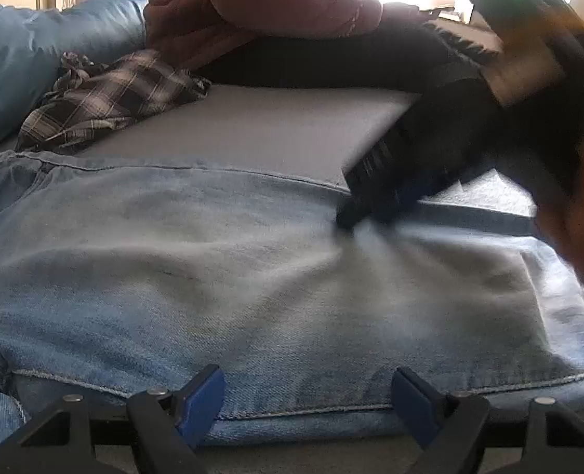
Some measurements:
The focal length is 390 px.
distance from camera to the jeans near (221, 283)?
0.197 meters

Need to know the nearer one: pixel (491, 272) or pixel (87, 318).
Pixel (87, 318)

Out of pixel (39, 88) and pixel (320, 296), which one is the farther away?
Pixel (39, 88)

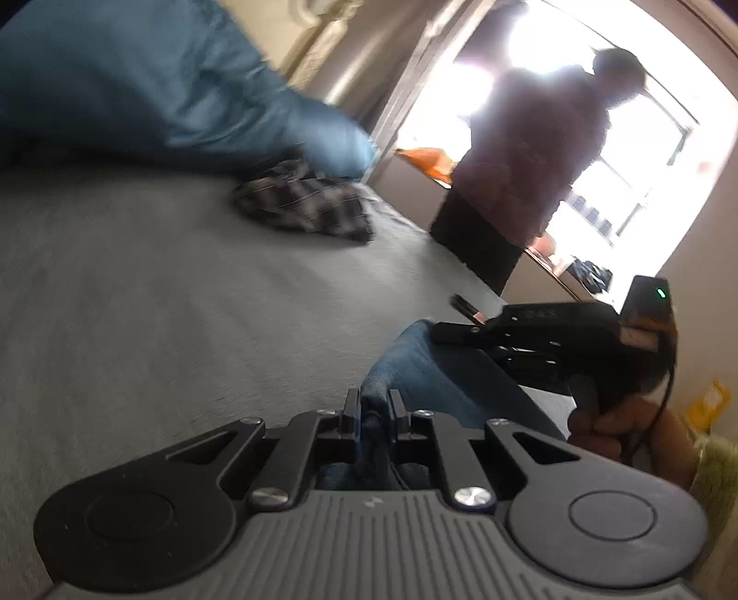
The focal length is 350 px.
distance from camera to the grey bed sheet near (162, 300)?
0.223 meters

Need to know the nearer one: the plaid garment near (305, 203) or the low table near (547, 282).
The plaid garment

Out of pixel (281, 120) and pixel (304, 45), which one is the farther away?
Pixel (304, 45)

